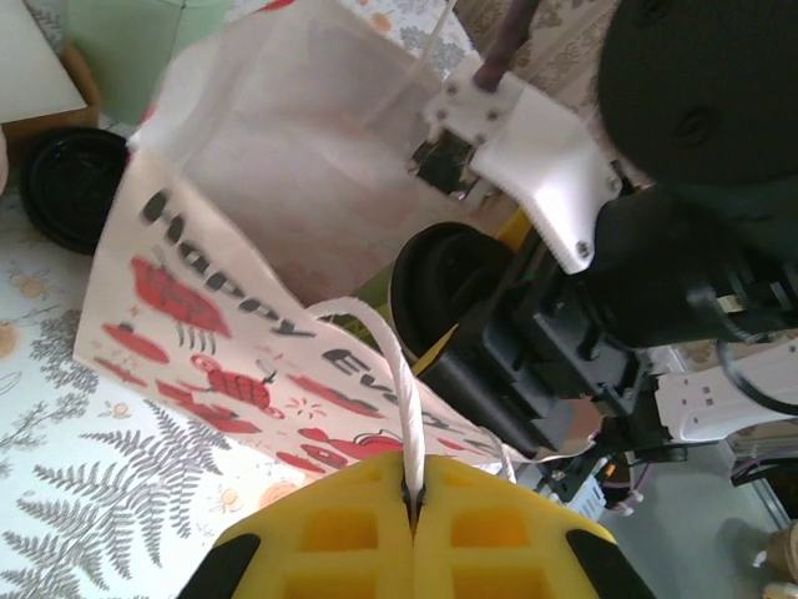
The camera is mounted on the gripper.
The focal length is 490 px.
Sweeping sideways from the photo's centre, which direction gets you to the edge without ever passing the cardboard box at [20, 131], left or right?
Right.
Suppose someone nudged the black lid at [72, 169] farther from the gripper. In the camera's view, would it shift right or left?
Left.
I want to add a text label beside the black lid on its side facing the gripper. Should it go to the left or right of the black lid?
Right.
